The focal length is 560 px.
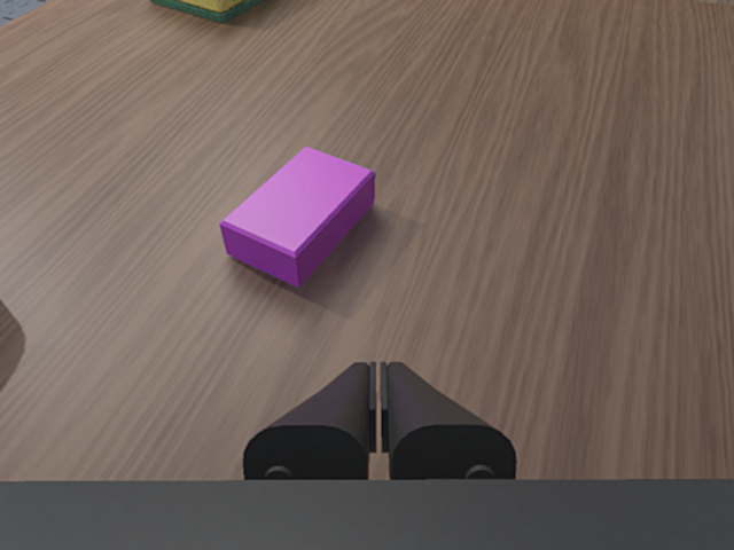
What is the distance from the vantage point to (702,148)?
0.271 metres

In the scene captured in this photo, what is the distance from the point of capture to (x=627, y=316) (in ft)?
0.656

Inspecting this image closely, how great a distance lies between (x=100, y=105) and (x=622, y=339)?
27.1 cm

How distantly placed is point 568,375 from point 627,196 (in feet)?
0.341

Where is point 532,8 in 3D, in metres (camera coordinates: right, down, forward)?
(0.112, -0.181, 0.379)

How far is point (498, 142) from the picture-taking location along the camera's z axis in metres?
0.272

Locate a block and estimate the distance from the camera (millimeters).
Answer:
(298,215), 207 millimeters

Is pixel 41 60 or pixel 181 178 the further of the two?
pixel 41 60

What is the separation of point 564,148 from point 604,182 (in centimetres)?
2.9

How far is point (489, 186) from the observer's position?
0.249 m

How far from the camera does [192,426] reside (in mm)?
169

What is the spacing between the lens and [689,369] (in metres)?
0.185

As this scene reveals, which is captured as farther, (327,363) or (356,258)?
(356,258)

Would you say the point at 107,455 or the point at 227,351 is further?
the point at 227,351

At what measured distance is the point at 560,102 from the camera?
0.976 feet

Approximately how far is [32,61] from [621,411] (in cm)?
35.1

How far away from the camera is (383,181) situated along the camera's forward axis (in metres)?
0.251

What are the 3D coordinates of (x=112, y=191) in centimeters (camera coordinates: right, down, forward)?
(-11.1, -3.6, 24.4)
